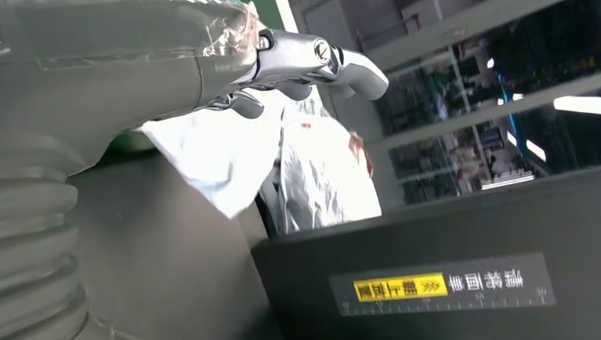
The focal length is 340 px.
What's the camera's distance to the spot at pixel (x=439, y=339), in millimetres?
343

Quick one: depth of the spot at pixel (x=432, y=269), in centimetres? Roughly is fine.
33

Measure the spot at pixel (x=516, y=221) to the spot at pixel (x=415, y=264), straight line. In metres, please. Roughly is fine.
0.10

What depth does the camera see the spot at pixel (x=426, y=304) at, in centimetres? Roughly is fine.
34

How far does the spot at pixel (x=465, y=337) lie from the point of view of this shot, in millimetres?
331

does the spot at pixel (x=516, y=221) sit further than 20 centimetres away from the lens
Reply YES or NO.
YES

